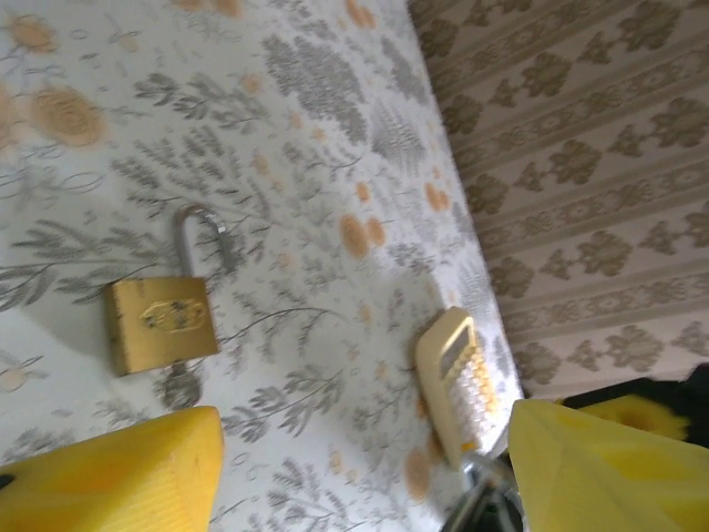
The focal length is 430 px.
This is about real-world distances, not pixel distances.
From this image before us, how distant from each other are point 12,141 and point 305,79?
9.76 inches

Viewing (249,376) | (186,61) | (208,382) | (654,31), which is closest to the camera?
(208,382)

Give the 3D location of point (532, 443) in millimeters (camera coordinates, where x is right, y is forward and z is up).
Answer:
(33, 81, -34)

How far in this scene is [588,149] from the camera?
24.61 inches

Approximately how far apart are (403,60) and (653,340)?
0.527m

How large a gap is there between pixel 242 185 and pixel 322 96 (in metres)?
0.161

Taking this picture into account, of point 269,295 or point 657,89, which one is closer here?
point 269,295

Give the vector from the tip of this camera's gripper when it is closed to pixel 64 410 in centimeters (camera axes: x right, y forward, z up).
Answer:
(-11.3, 6.9, -2.0)

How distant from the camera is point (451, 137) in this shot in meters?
0.731

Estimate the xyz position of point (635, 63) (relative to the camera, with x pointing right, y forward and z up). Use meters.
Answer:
(0.383, 0.590, 0.280)

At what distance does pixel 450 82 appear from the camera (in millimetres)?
727

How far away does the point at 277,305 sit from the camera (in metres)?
0.271

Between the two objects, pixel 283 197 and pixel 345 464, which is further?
pixel 283 197

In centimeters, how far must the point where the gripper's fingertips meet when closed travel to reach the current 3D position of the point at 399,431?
27.2

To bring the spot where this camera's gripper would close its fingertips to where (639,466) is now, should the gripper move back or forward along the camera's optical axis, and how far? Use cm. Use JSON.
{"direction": "back", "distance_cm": 2.3}

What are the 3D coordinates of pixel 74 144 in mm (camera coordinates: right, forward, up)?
(-128, 193, 55)

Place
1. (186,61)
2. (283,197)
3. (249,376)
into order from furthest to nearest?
1. (283,197)
2. (186,61)
3. (249,376)

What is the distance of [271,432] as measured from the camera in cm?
24.0

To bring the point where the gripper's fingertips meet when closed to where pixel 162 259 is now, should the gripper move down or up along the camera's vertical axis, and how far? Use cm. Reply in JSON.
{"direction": "up", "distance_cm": 3.8}

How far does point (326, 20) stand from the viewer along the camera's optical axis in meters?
0.438

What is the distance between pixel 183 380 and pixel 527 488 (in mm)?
168

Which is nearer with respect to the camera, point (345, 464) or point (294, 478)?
point (294, 478)

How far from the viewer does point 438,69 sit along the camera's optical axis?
737 millimetres

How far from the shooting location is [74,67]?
20.3 centimetres

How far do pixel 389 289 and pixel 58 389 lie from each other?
0.274 m

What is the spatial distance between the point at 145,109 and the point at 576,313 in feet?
2.055

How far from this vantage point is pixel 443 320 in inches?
17.09
